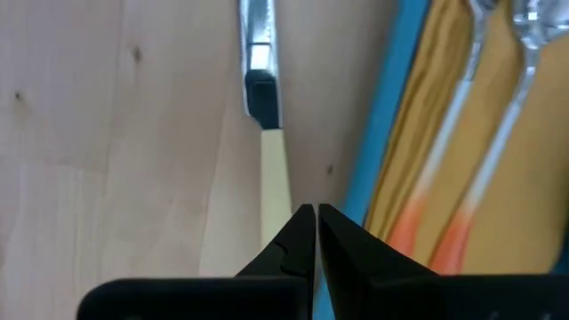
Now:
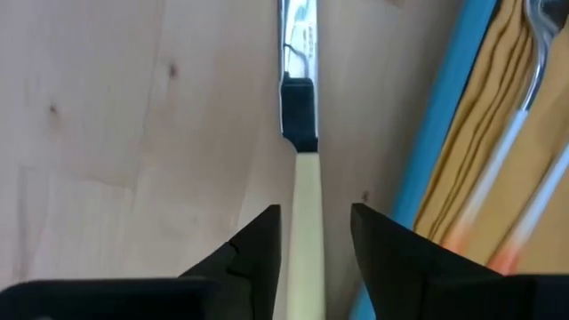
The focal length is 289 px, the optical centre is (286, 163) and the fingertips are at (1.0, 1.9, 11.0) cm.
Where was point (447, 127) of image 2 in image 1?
[398, 99]
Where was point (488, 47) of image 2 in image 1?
[431, 24]
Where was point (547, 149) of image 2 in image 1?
[490, 116]
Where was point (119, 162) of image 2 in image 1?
[89, 147]
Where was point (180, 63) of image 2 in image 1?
[145, 48]
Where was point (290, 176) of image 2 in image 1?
[256, 152]
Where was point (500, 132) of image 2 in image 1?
[447, 101]
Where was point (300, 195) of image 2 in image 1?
[267, 170]
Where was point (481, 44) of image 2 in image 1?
[424, 21]
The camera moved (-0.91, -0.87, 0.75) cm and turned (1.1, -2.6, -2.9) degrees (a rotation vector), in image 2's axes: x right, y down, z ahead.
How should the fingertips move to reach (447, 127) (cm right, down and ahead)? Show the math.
In image 1: (398, 99)
Lens distortion: small
Corrected for the turn = (398, 99) rotated by (-1.1, 2.6, 2.9) degrees = (416, 110)
Shift in x = 416 - 447 = -31 px
Pixels from centre = 416 - 286 = 130 px
Depth = (focal length * move right - pixels from centre * move ahead) / shift = (289 * (-0.91) - 130 * 0.75) / (-31) = (-262.99 - 97.5) / (-31) = -360.49 / (-31) = 11.6 cm
Right of the camera = (x - centre x) * depth / focal length = (447 - 286) * 11.6 / 289 = 6.5 cm
Down from the camera = (y - centre y) * depth / focal length = (127 - 163) * 11.6 / 289 = -1.4 cm
Offset = (right, down, depth) - fingertips = (6.5, -1.4, 11.6) - (1.0, 1.9, 11.0) = (5.5, -3.3, 0.6) cm
Between the fingers? no
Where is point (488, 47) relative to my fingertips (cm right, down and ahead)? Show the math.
In image 1: (431, 24)
Lens distortion: small
Corrected for the turn = (431, 24) rotated by (-1.1, 2.6, 2.9) degrees = (453, 35)
Shift in x = 453 - 488 = -35 px
Pixels from centre = 453 - 286 = 167 px
Depth = (focal length * move right - pixels from centre * move ahead) / shift = (289 * (-0.91) - 167 * 0.75) / (-35) = (-262.99 - 125.25) / (-35) = -388.24 / (-35) = 11.1 cm
Right of the camera = (x - centre x) * depth / focal length = (488 - 286) * 11.1 / 289 = 7.8 cm
Down from the camera = (y - centre y) * depth / focal length = (47 - 163) * 11.1 / 289 = -4.5 cm
Offset = (right, down, depth) - fingertips = (7.8, -4.5, 11.1) - (1.0, 1.9, 11.0) = (6.8, -6.4, 0.1) cm
Between the fingers? no
